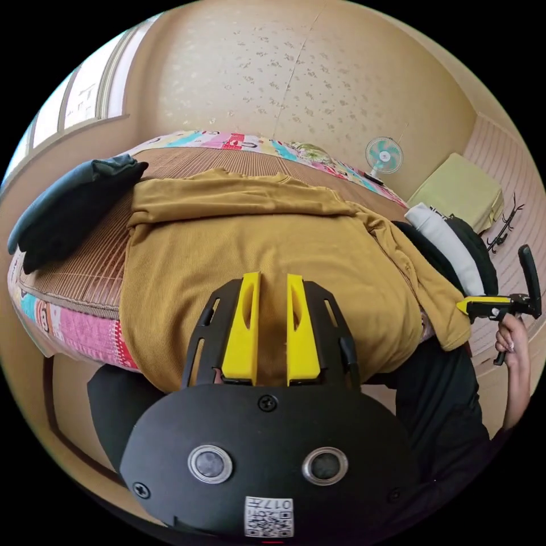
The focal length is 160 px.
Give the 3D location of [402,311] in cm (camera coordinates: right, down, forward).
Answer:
(19.7, 5.2, 19.8)

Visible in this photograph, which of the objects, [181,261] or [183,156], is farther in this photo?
[183,156]

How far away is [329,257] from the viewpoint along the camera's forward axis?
229mm

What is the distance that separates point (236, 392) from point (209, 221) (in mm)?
225

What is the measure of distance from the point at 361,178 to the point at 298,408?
1469 mm

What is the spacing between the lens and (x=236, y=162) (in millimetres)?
479

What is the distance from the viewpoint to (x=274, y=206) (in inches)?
10.44

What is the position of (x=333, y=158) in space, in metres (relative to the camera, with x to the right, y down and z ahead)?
(0.575, -1.170, 1.253)

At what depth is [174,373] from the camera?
0.355 feet

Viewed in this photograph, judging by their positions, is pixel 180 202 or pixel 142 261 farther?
pixel 180 202

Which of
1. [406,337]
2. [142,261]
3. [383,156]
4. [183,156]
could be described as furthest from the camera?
[383,156]

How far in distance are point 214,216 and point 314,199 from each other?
238 mm

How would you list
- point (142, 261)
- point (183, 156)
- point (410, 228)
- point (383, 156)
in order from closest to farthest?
point (142, 261) < point (410, 228) < point (183, 156) < point (383, 156)

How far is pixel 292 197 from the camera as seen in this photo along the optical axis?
0.322 metres

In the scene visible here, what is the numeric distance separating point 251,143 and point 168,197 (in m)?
0.961

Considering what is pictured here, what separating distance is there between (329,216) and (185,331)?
0.337 metres

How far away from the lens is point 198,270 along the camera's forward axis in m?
0.160

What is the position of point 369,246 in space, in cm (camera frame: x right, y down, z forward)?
(19.2, -6.4, 28.7)

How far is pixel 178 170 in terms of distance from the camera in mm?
359

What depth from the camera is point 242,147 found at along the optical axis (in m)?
0.674

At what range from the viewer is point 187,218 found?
0.207 m

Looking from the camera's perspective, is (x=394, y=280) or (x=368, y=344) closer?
(x=368, y=344)

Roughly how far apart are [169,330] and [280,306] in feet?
0.345
